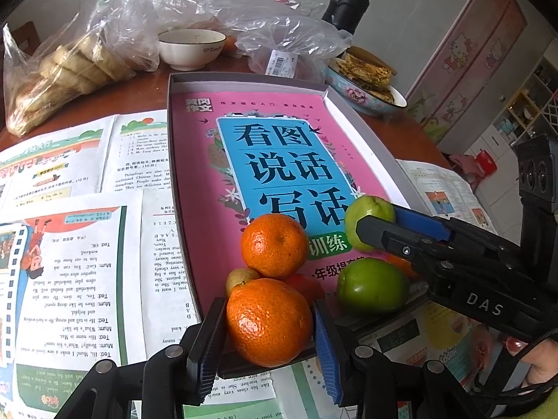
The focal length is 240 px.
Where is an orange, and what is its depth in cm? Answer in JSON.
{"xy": [269, 316], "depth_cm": 9.7}
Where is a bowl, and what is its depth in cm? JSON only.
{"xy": [185, 49], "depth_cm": 25.0}
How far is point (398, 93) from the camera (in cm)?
39.2
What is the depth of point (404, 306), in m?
0.150
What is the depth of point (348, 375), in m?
0.071
